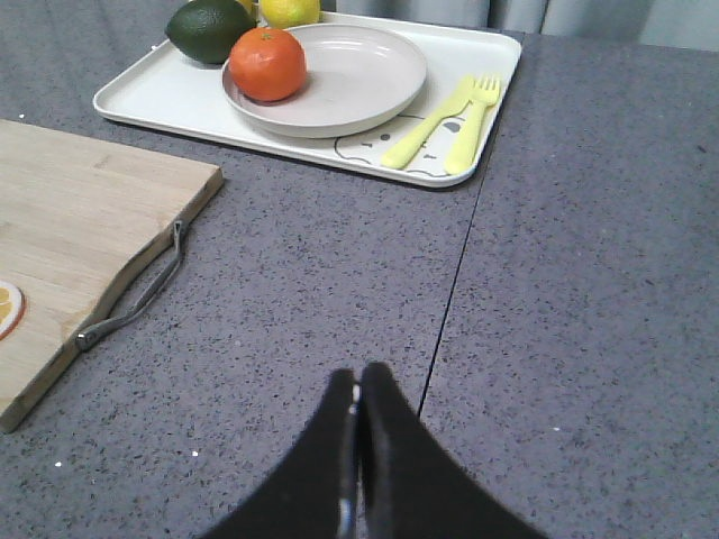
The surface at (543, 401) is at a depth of 0.31 metres.
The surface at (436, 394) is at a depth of 0.32 metres.
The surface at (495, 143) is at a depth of 0.49 metres.
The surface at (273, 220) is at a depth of 0.43 metres.
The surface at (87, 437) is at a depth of 0.31 metres.
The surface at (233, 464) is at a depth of 0.29 metres.
